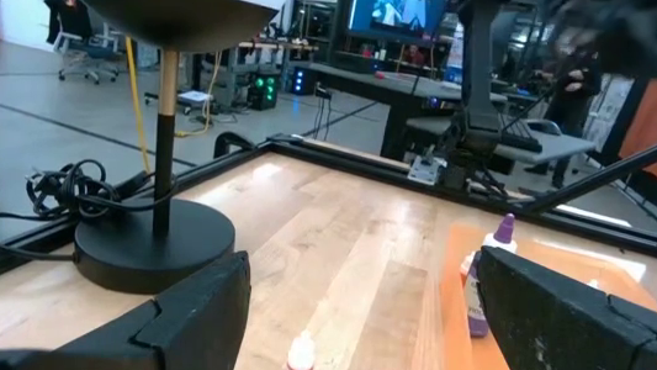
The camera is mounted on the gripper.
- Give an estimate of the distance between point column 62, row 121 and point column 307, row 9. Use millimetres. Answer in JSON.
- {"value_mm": 2439}
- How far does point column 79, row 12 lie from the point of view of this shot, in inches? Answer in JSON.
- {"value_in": 168.2}
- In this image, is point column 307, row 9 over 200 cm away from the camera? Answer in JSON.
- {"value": true}
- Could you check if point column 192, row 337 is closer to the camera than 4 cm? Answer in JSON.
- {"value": false}
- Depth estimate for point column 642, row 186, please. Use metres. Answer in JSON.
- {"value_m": 3.297}
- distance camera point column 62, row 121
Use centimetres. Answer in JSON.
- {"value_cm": 298.2}
